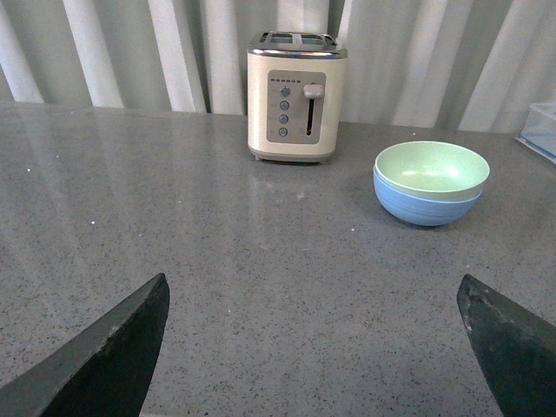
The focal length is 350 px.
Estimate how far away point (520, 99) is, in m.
0.734
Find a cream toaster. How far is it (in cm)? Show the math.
Position in the image: (296, 69)
Edges: (248, 95), (342, 98)
Size in the image = √((342 - 248)² + (98 - 95)²) = 94 px
Physical size ≈ 14.4 cm
Distance = focal length · physical size / size in the image = 350 · 14.4 / 94 = 53.6 cm
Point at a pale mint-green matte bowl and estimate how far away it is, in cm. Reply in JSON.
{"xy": [439, 171], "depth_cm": 49.9}
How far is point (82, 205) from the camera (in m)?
0.468
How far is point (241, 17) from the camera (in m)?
0.697
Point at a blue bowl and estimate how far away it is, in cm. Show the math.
Position in the image: (412, 208)
Edges: (376, 192), (467, 211)
Size in the image = √((467 - 376)² + (211 - 192)²) = 93 px
Physical size ≈ 11.0 cm
Distance = focal length · physical size / size in the image = 350 · 11.0 / 93 = 41.4 cm
